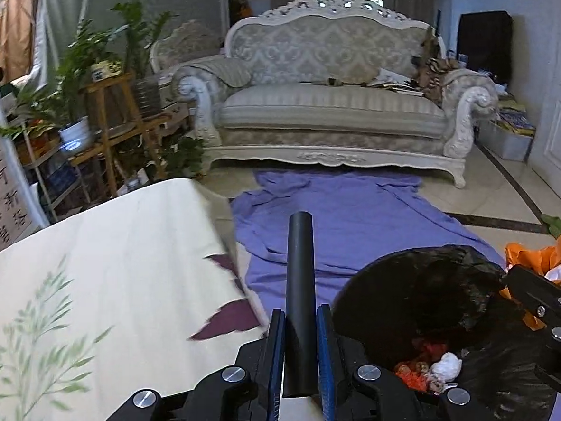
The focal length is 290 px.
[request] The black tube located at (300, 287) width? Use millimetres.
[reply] 13
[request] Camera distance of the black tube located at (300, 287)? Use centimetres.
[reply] 13.1
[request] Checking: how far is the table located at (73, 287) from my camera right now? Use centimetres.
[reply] 21.5
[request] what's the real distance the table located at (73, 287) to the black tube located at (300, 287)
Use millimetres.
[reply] 233
